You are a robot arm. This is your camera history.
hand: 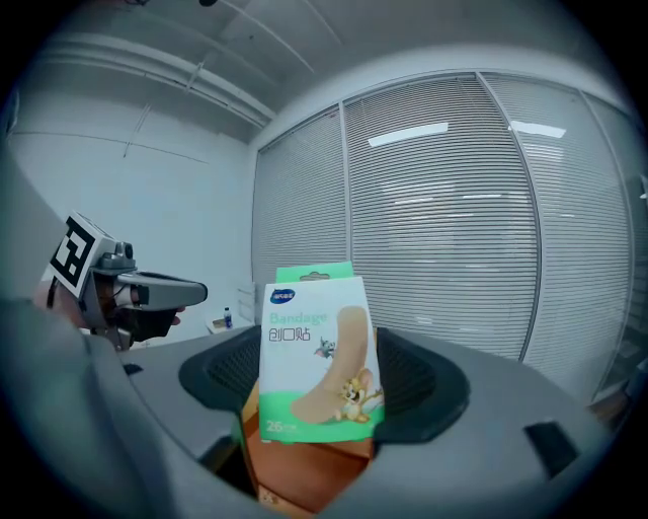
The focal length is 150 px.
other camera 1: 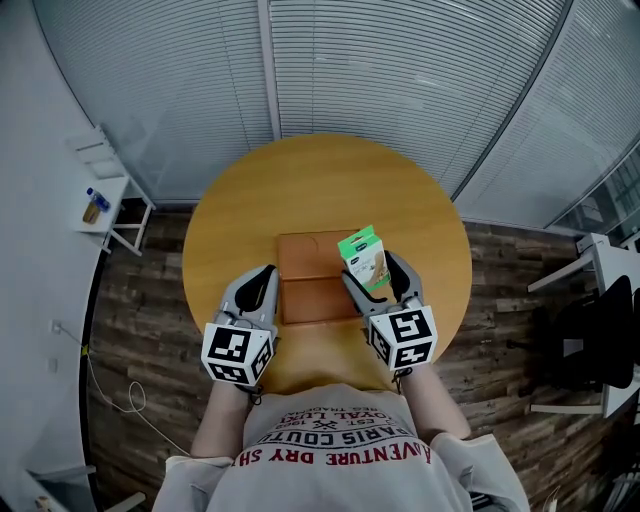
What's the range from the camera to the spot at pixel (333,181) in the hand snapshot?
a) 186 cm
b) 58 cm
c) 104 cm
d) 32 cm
c
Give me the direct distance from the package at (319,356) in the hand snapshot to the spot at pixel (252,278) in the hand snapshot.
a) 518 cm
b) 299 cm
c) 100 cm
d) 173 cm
d
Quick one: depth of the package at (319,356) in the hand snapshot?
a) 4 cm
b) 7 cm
b
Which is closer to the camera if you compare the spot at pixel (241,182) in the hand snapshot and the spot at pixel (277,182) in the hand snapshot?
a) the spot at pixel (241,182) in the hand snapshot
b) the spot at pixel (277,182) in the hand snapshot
b
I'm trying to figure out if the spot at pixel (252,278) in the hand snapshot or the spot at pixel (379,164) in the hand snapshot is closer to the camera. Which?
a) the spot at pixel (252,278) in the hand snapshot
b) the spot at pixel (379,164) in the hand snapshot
b
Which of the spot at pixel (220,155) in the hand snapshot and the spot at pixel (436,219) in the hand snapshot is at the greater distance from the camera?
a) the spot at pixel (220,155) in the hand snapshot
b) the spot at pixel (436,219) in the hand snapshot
a
